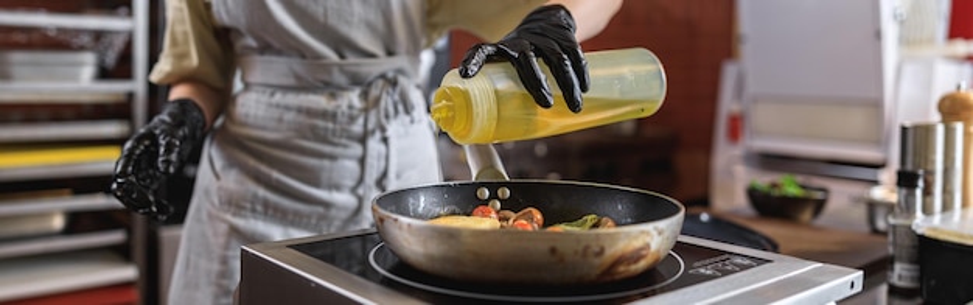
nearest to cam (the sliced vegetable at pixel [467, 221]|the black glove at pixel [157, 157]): The sliced vegetable.
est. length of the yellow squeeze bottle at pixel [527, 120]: 0.23 metres.
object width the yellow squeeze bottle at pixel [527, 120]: 0.06 metres.
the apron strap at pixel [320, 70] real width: 0.04 metres.
